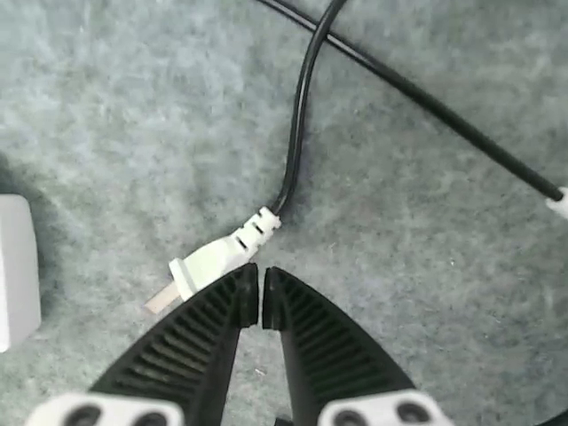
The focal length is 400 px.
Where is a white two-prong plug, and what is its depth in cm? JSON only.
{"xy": [217, 259], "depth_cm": 13.9}
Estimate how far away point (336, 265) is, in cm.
14.5
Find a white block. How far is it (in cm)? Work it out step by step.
Location: (18, 267)
Opposite edges: (20, 195), (20, 343)
Size in pixels = 343 − 195 = 148 px
Real size ≈ 5.2 cm
Distance = focal length × real size / size in pixels = 400 × 5.2 / 148 = 14.1 cm
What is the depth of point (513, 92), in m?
0.123
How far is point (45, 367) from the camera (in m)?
0.163
